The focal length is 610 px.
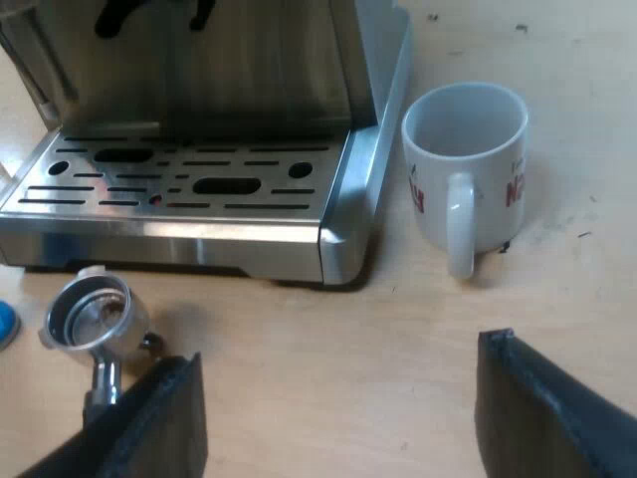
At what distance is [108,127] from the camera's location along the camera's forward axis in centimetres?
55.3

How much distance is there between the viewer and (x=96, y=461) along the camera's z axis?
0.076 m

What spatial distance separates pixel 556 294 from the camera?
410 mm

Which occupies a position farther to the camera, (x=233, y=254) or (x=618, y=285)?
(x=233, y=254)

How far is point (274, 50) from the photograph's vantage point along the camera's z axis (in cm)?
45.4

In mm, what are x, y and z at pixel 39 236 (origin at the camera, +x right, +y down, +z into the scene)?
(-229, -11, 488)

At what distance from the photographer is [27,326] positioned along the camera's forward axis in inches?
19.33

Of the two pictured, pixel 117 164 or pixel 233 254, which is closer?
pixel 233 254

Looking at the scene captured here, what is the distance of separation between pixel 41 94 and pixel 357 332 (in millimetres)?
349

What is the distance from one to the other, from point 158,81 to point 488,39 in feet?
1.090

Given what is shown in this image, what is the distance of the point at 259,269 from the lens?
0.447 m

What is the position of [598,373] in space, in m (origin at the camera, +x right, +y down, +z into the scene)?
(0.163, 0.074, 0.368)

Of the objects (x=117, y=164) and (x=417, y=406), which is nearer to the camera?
(x=417, y=406)

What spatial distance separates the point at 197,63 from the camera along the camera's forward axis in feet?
1.577

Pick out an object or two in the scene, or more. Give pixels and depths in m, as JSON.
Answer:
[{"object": "white mug", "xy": [466, 169], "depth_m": 0.383}, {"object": "metal holder", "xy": [92, 317], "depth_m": 0.418}]

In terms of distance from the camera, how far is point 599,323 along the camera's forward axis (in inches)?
15.35

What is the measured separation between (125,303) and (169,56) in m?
0.200

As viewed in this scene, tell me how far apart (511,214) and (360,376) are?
0.507 ft
